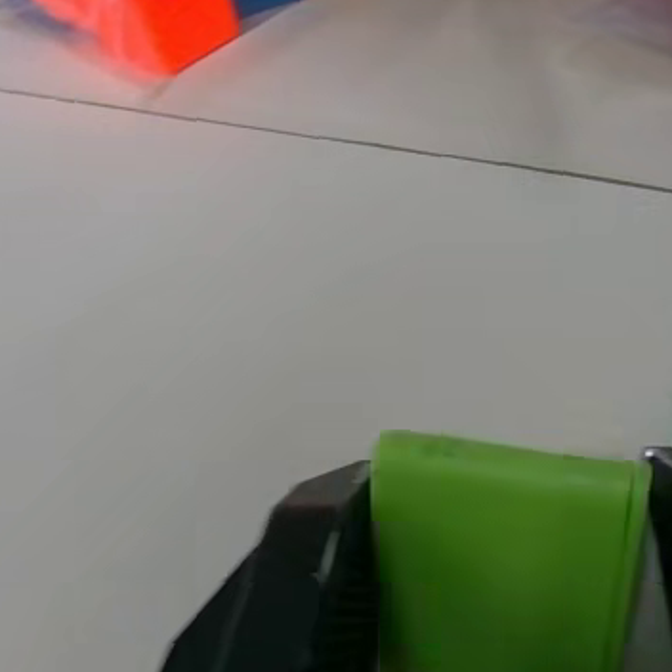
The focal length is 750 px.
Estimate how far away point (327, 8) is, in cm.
22.7
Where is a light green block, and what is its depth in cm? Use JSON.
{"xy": [501, 581], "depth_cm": 8.4}
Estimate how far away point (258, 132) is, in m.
0.187
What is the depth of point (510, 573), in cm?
8.3
